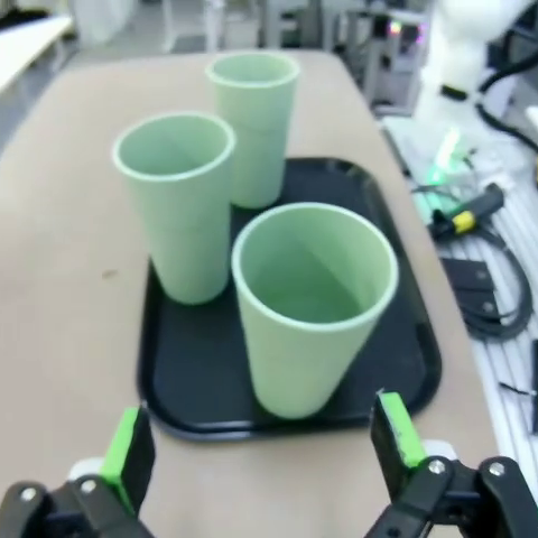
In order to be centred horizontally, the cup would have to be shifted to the right.
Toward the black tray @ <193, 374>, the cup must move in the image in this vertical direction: down.
